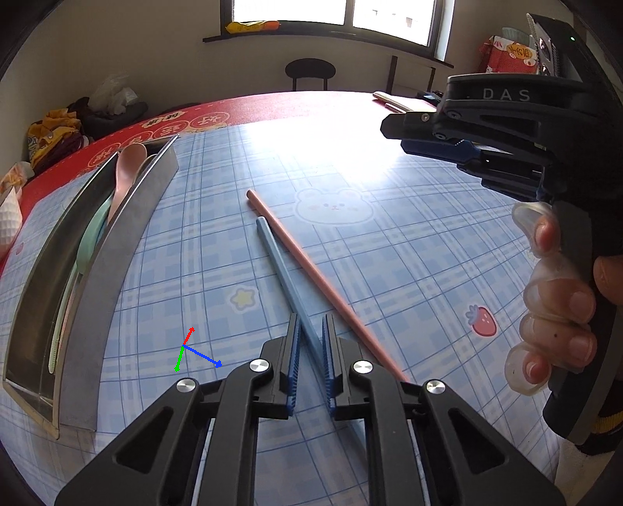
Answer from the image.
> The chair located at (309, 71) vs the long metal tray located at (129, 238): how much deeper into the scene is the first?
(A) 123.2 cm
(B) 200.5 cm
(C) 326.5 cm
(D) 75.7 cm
D
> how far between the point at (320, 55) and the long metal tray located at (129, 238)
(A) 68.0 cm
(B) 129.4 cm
B
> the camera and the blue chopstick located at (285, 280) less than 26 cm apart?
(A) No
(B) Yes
B
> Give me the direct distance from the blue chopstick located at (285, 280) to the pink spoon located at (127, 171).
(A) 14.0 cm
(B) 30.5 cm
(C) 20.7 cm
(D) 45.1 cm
C
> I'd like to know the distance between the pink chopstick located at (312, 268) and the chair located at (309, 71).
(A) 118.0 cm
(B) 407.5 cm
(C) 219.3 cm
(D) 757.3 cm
A
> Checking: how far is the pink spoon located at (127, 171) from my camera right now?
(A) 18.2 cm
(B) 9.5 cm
A
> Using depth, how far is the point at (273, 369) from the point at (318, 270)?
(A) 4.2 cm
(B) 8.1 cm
B
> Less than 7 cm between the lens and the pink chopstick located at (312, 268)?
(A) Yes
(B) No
B
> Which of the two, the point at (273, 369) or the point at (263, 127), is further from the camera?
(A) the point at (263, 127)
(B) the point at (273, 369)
A
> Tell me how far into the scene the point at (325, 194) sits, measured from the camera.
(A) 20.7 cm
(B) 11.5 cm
A
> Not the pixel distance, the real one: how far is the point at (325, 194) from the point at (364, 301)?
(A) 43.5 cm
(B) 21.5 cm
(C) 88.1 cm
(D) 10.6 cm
D
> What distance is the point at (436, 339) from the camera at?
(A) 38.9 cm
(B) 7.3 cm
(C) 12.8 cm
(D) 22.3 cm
C
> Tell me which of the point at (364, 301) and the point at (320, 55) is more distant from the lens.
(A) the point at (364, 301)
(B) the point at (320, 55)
B
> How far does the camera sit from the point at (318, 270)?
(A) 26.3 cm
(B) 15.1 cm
B
